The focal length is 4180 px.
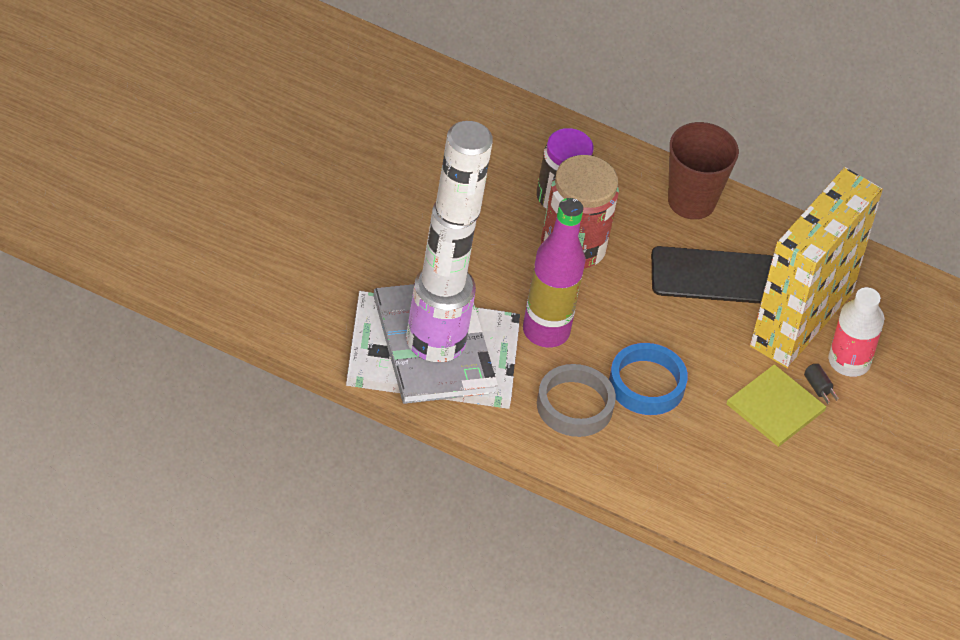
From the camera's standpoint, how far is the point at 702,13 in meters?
6.515

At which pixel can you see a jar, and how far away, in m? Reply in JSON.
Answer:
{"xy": [594, 198], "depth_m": 5.159}

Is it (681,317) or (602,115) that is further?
(602,115)

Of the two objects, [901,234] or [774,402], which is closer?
[774,402]

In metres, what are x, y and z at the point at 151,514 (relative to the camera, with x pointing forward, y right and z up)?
(5.778, -0.454, -0.269)

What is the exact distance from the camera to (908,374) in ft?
17.098

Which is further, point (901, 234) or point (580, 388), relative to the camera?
point (901, 234)

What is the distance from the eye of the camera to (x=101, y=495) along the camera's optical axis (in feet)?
18.994

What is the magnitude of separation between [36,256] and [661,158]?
2.700ft

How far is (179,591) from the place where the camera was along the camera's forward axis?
570.1 centimetres

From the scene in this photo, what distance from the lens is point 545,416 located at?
16.692ft

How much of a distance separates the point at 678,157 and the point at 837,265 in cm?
30.0

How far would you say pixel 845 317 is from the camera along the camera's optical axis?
514.0 cm

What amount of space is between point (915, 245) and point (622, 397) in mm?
1255

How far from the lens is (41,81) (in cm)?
535.6

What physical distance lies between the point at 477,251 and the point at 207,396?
79.0 cm

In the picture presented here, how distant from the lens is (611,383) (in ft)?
16.836

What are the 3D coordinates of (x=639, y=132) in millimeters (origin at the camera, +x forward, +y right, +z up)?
(6340, 242, 284)
